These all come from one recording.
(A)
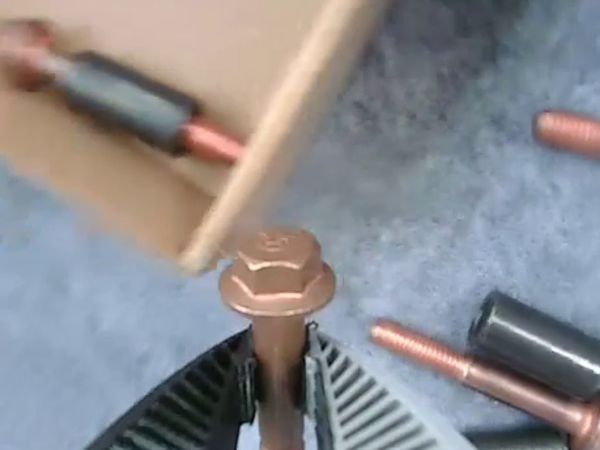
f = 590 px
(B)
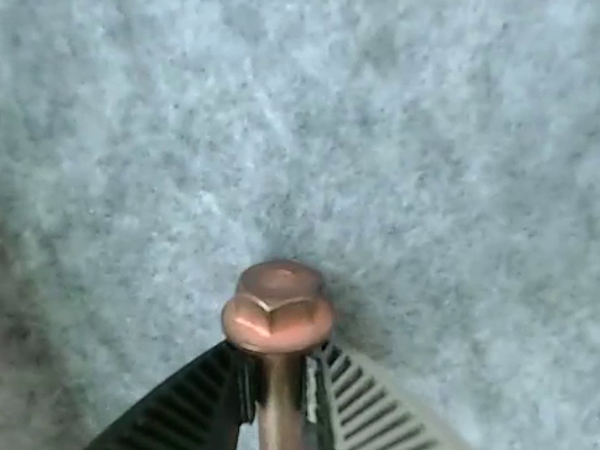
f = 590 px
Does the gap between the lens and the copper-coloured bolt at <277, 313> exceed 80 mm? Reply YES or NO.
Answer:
YES
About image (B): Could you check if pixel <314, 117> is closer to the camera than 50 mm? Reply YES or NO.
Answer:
NO
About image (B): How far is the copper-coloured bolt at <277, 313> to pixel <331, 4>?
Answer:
52 mm
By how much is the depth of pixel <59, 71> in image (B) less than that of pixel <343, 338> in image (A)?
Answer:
87 mm
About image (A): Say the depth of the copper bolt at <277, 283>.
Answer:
107 mm
